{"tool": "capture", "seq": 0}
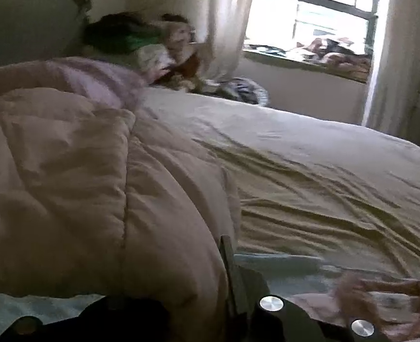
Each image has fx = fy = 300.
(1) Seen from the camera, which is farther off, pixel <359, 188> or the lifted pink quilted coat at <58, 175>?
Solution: Pixel <359, 188>.
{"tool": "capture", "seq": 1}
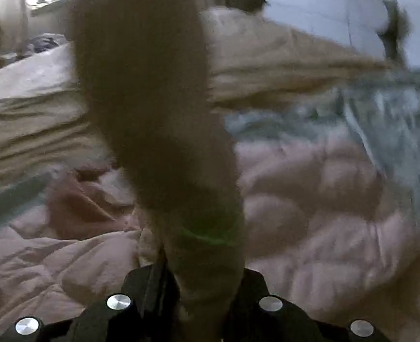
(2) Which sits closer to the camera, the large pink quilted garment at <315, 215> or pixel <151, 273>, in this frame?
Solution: Pixel <151, 273>.
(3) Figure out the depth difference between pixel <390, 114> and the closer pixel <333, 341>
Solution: 40.4 centimetres.
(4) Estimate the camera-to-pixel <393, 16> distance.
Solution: 110.4 centimetres.
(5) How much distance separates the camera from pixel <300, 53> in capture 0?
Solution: 259.6 centimetres.
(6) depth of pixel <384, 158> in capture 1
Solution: 38.2 centimetres.
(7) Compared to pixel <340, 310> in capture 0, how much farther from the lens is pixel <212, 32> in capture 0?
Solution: 188.6 centimetres.
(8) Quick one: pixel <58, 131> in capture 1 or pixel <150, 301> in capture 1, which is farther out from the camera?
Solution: Pixel <58, 131> in capture 1.
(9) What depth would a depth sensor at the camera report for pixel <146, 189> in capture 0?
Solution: 8.6 centimetres.
